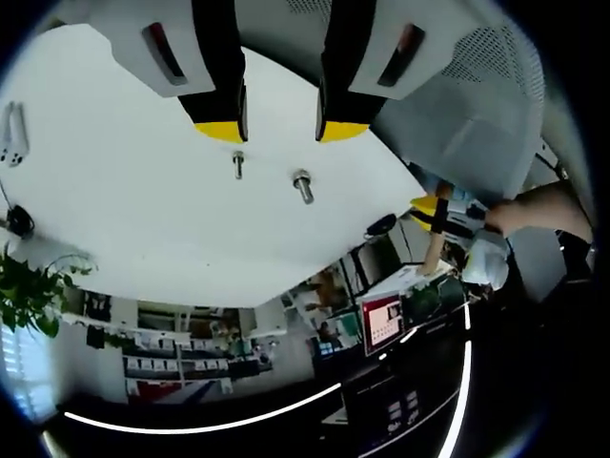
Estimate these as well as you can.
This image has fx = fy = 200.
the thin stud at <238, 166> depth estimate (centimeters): 29.3
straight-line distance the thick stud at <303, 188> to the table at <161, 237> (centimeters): 38.5
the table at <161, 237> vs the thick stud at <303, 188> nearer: thick stud
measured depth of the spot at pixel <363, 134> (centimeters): 32.6
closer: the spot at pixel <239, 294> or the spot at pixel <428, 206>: spot at pixel <428, 206>
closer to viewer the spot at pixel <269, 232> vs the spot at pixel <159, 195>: spot at pixel <159, 195>
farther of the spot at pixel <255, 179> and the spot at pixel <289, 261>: spot at pixel <289, 261>
